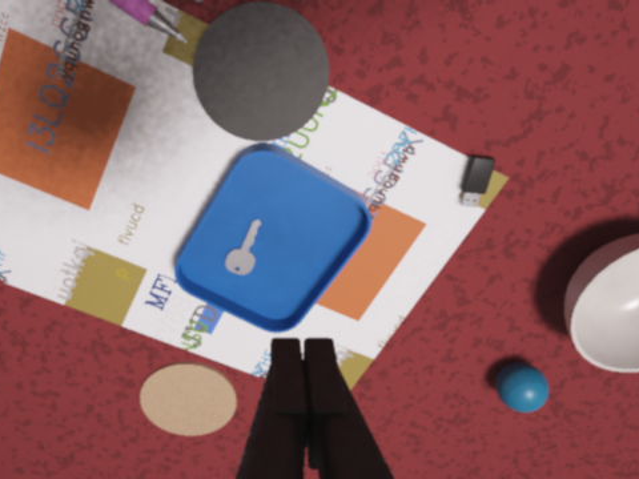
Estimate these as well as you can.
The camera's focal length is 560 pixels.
Homework: in the wrist camera image, how far above or below the gripper axis is the coaster at 188,398 in mm? A rough figure will do.
=> Down: 286 millimeters.
Homework: in the wrist camera image, how far above or below the gripper axis is the ball in mm? A rough figure will do.
=> Down: 245 millimeters.
Homework: in the wrist camera image, how far above or below the gripper axis is the coaster at 260,71 in mm? A rough figure will do.
=> Up: 13 millimeters.
Homework: in the wrist camera image, how far above or below the gripper axis is the surface at 236,39 in mm? A rough figure will do.
=> Up: 34 millimeters.
Along the approach direction, how far must the gripper still advance to reach the coaster at 260,71 in mm? A rough figure will do.
=> 289 millimeters.
Distance and direction, both horizontal and vertical, from the gripper's aim to the surface at 266,5 in mm? A rough figure will do.
=> Left: 5 millimeters and up: 54 millimeters.
fingertips—the USB stick distance in mm? A rough figure will do.
=> 328 millimeters.
